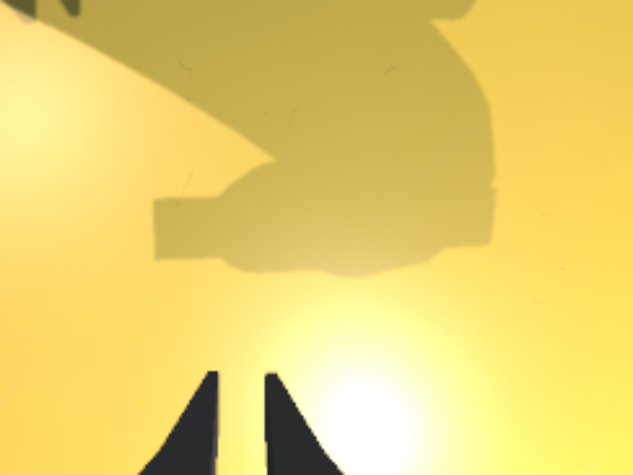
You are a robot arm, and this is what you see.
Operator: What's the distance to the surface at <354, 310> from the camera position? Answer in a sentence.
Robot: It's roughly 224 mm from the lens.
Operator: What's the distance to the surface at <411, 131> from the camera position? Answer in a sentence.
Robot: It's roughly 210 mm from the lens.
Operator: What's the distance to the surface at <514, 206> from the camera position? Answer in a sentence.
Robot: It's roughly 226 mm from the lens.
